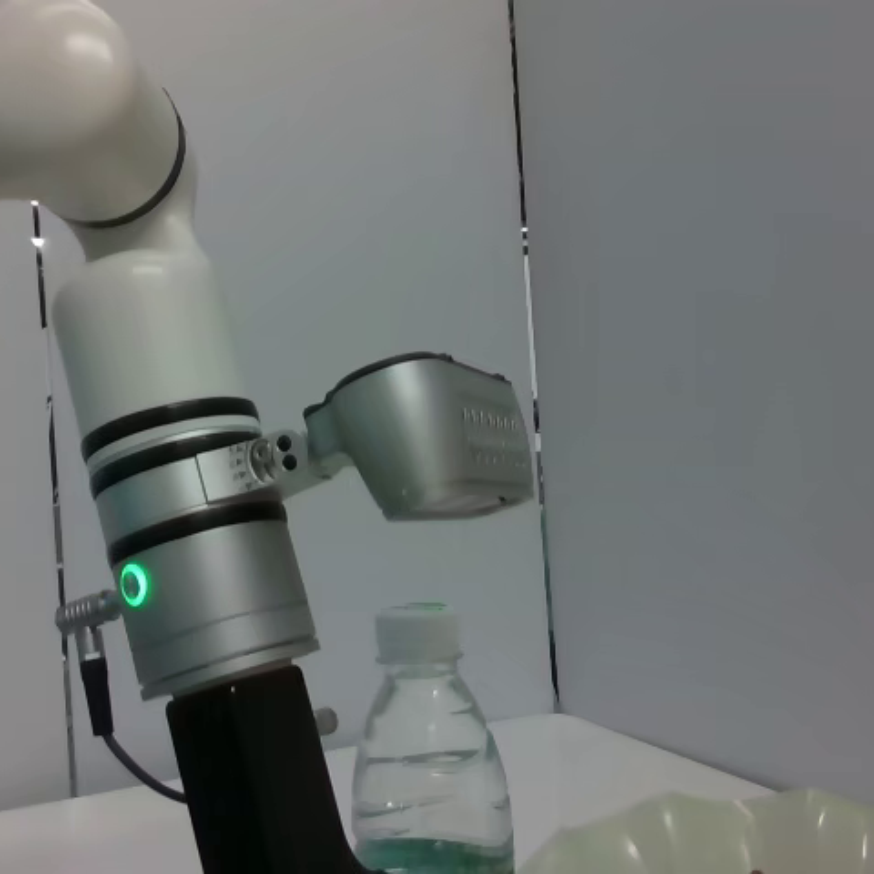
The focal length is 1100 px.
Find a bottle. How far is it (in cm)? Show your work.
Pixel: (432, 765)
Opposite edges: (361, 739), (494, 739)
Span in the image = 494 - 361 = 133 px
Physical span ≈ 5.1 cm
Depth = focal length × physical span / span in the image = 1100 × 5.1 / 133 = 42.2 cm
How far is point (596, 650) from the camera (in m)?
0.909
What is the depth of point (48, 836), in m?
0.723
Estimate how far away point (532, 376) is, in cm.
97.2
